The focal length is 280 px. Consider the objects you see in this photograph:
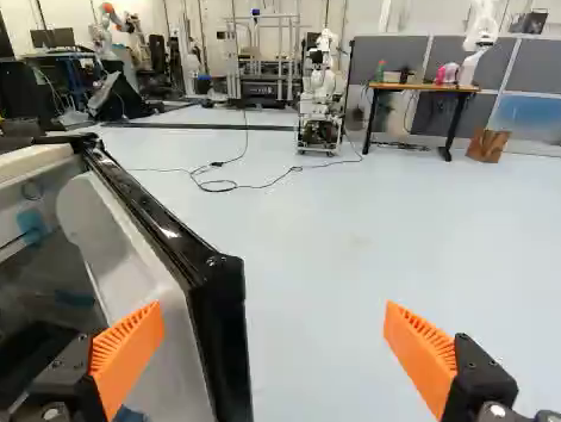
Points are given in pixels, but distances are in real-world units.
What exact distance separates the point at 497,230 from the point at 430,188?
2.314 ft

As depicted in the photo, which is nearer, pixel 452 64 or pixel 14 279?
pixel 14 279

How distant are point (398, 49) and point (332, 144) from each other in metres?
1.248

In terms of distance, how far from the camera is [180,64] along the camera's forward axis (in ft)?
28.117

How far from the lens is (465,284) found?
141.0cm

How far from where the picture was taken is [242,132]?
434.3cm

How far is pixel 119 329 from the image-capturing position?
0.142 m

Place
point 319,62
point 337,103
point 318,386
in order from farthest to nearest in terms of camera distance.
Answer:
point 337,103, point 319,62, point 318,386

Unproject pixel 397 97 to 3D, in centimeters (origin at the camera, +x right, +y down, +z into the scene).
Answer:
(139.9, -134.8, 361.3)

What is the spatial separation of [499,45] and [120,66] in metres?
5.298

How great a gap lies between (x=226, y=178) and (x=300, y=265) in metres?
1.463

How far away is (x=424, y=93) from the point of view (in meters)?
3.508

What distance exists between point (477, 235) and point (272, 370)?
5.369 feet

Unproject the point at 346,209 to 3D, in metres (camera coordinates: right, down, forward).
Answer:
(0.483, -0.007, 2.128)

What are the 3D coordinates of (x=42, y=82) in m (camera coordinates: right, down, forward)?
(-2.984, -1.593, 3.666)

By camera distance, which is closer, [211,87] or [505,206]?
[505,206]

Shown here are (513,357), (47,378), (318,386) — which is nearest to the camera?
(47,378)

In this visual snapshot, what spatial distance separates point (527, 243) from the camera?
5.798 feet

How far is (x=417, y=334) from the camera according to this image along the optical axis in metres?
0.139

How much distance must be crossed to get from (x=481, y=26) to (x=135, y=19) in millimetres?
7642

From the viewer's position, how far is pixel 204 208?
2.098 meters

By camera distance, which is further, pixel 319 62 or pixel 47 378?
pixel 319 62

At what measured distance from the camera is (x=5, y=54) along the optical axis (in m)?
2.963
